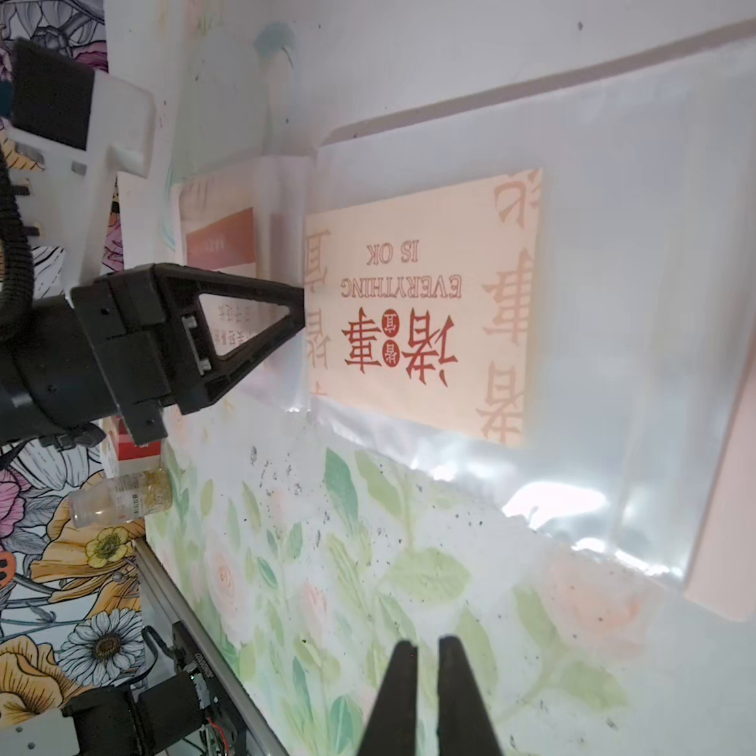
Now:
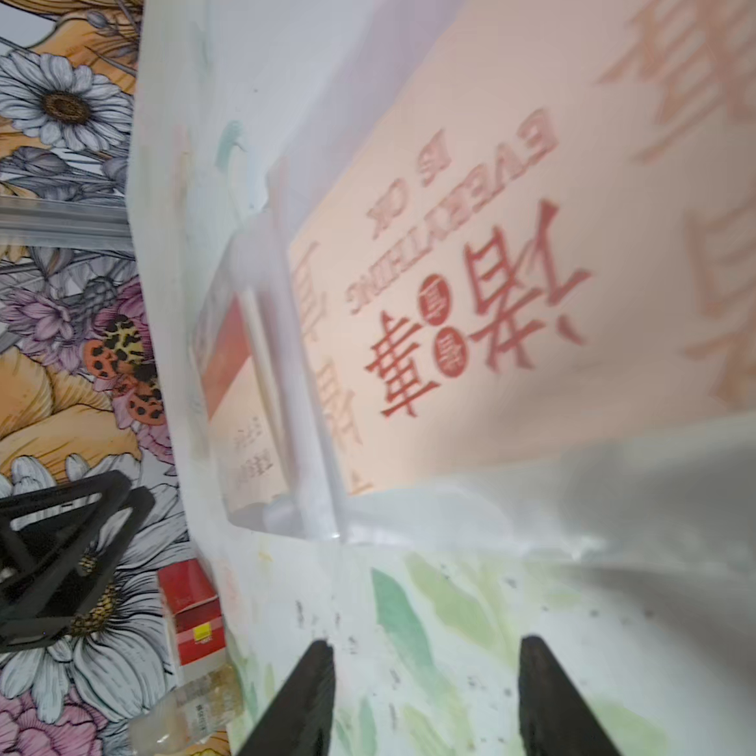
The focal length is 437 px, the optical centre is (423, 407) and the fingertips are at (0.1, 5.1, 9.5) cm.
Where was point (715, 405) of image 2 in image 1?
[480, 434]
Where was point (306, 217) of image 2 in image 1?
[329, 210]
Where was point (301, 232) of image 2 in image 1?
[322, 215]
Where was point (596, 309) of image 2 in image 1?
[454, 375]
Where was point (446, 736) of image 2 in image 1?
[354, 555]
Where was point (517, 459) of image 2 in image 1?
[410, 421]
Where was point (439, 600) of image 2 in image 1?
[371, 483]
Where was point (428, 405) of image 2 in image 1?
[372, 371]
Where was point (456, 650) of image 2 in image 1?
[374, 512]
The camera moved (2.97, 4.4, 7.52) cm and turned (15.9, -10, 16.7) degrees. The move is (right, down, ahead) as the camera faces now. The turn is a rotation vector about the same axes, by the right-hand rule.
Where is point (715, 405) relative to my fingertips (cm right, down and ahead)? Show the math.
In image 1: (480, 434)
Lens distortion: small
Without the rotation = (480, 434) rotated by (-15.9, 10, -16.7) degrees = (590, 532)
Parallax in y = 532 - 405 = 127 px
Pixels from centre = 532 - 407 = 125 px
Depth = (focal length * move down - pixels from centre * move ahead) / parallax = (437 * 4.4 - 125 * 7.52) / 127 = (1922.8 - 940) / 127 = 982.8 / 127 = 7.7 cm
Right of the camera = (x - centre x) * depth / focal length = (715 - 423) * 7.7 / 437 = 5.1 cm
Down from the camera = (y - centre y) * depth / focal length = (405 - 407) * 7.7 / 437 = 0.0 cm
Offset = (right, down, depth) - fingertips = (5.1, 0.0, 7.7) - (0.1, 5.1, 9.5) = (5.0, -5.1, -1.8) cm
Between the fingers? no
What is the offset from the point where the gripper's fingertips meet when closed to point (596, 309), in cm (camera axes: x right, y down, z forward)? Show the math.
In image 1: (454, 375)
Lens distortion: small
Without the rotation = (454, 375) rotated by (-15.9, 10, -16.7) degrees = (540, 477)
Parallax in y = 477 - 309 = 168 px
Pixels from centre = 477 - 407 = 70 px
Depth = (focal length * move down - pixels from centre * move ahead) / parallax = (437 * 4.4 - 70 * 7.52) / 168 = (1922.8 - 526.4) / 168 = 1396.4 / 168 = 8.3 cm
Right of the camera: about 3.3 cm
Down from the camera: about -1.7 cm
Offset = (right, down, depth) - fingertips = (3.3, -1.7, 8.3) - (0.1, 5.1, 9.5) = (3.2, -6.8, -1.2) cm
Between the fingers? no
